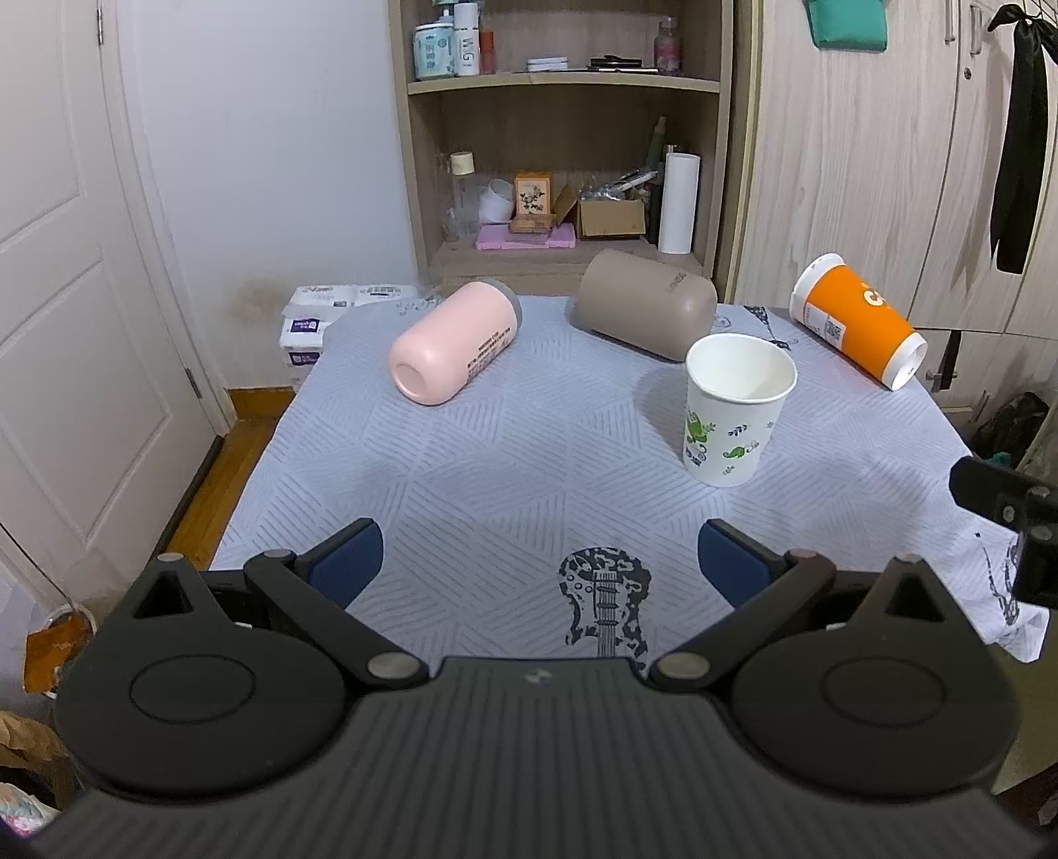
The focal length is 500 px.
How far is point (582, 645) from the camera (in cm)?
22.2
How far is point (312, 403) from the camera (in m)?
0.376
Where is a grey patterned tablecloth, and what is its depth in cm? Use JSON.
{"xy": [529, 463], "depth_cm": 32.3}
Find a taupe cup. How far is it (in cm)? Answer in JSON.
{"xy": [645, 304], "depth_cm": 37.9}
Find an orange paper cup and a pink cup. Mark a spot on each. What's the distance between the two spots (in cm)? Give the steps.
Orange paper cup: at (857, 321), depth ≈ 37.8 cm
Pink cup: at (453, 341), depth ≈ 35.0 cm
Gap in the image plane ≈ 35.5 cm
Depth gap = 37.8 - 35.0 = 2.8 cm
Total distance = sqrt(gap in the image plane^2 + depth gap^2) = sqrt(35.5^2 + 2.8^2) = 35.6 cm
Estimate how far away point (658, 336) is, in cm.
38.5
